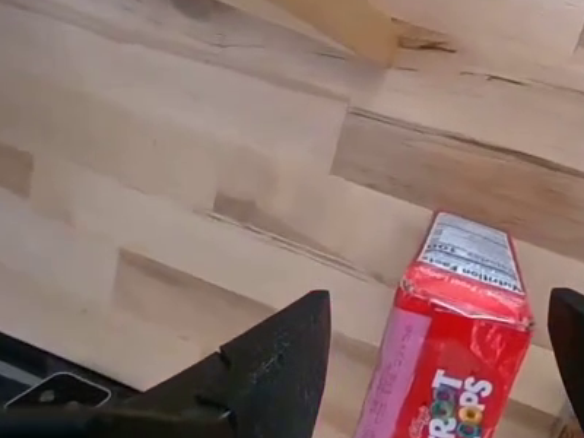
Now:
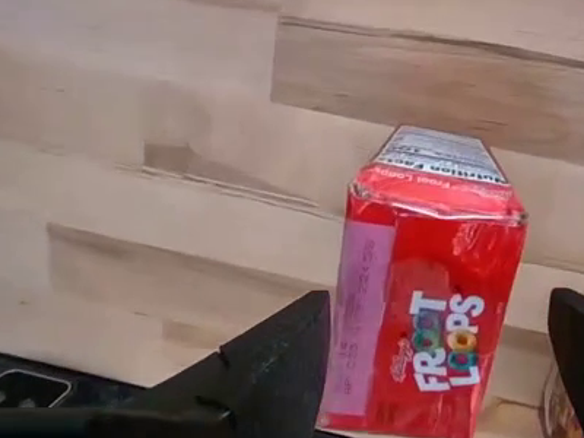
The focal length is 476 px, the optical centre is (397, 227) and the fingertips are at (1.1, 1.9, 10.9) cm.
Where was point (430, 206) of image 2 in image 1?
[459, 305]
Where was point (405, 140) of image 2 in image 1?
[443, 236]
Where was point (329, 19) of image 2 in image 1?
[389, 115]
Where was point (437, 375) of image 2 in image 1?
out of view
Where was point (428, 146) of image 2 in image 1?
[462, 245]
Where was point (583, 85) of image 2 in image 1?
out of view
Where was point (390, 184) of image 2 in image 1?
[430, 283]
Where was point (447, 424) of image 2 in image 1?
out of view
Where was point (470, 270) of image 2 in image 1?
[484, 360]
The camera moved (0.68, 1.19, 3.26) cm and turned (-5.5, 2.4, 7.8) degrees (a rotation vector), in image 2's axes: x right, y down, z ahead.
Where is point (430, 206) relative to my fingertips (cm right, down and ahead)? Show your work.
Same point in image 1: (459, 305)
Lens distortion: small
Corrected for the turn = (459, 305) rotated by (5.5, -2.4, -7.8) degrees = (445, 251)
Shift in y = 251 − 206 = 45 px
Pixels from centre = 251 − 227 = 24 px
Depth = (focal length × move down − pixels from centre × move ahead) ÷ shift = (476 × 1.19 − 24 × 3.26) ÷ 45 = (566.44 − 78.24) ÷ 45 = 488.2 ÷ 45 = 10.8 cm
Right of the camera = (x − centre x) × depth ÷ focal length = (430 − 397) × 10.8 ÷ 476 = 0.7 cm
Down from the camera = (y − centre y) × depth ÷ focal length = (206 − 227) × 10.8 ÷ 476 = -0.5 cm
From the fingertips = (right, down, depth) − fingertips = (0.7, -0.5, 10.8) − (1.1, 1.9, 10.9) = (-0.4, -2.4, -0.1) cm
Between the fingers? no
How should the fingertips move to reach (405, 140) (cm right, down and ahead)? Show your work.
Same point in image 1: (443, 236)
Lens distortion: small
Corrected for the turn = (443, 236) rotated by (5.5, -2.4, -7.8) degrees = (421, 185)
Shift in y = 185 − 140 = 45 px
Pixels from centre = 185 − 227 = -42 px
Depth = (focal length × move down − pixels from centre × move ahead) ÷ shift = (476 × 1.19 − (-42) × 3.26) ÷ 45 = (566.44 − (-136.92)) ÷ 45 = 703.36 ÷ 45 = 15.6 cm
Right of the camera = (x − centre x) × depth ÷ focal length = (405 − 397) × 15.6 ÷ 476 = 0.3 cm
Down from the camera = (y − centre y) × depth ÷ focal length = (140 − 227) × 15.6 ÷ 476 = -2.9 cm
From the fingertips = (right, down, depth) − fingertips = (0.3, -2.9, 15.6) − (1.1, 1.9, 10.9) = (-0.8, -4.8, 4.7) cm
Between the fingers? no
